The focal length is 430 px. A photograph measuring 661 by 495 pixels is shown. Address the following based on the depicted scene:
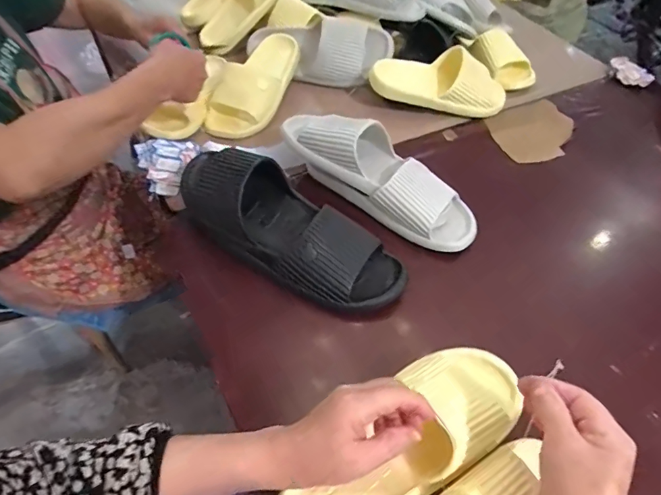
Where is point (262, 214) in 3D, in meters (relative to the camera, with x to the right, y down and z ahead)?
(-0.090, -0.044, 0.573)

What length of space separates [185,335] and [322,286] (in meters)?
0.858

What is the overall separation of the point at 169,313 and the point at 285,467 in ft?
3.278

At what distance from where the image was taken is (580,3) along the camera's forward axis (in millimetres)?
1343

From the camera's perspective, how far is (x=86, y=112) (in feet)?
1.628

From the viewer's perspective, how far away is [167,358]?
124.4cm

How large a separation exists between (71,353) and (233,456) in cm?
115.4

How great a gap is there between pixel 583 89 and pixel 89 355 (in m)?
1.427

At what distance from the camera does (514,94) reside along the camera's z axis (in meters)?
0.854

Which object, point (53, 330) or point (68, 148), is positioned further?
point (53, 330)

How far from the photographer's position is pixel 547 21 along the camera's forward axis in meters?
1.269

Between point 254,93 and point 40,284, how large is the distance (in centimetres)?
53.0

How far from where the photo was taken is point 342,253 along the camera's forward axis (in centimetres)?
52.4

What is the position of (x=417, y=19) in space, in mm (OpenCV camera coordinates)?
(168, -443, 835)

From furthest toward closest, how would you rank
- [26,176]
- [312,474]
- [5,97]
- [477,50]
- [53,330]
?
[53,330], [477,50], [5,97], [26,176], [312,474]

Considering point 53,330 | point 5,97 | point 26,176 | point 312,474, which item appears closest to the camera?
point 312,474

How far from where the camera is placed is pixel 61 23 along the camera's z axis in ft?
2.691

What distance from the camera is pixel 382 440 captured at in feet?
1.113

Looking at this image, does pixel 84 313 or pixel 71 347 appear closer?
pixel 84 313

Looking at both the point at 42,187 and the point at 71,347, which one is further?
the point at 71,347

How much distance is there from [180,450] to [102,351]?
1.029 m

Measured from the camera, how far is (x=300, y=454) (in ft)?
1.128

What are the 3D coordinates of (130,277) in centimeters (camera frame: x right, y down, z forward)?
(-41.0, 6.1, 87.8)
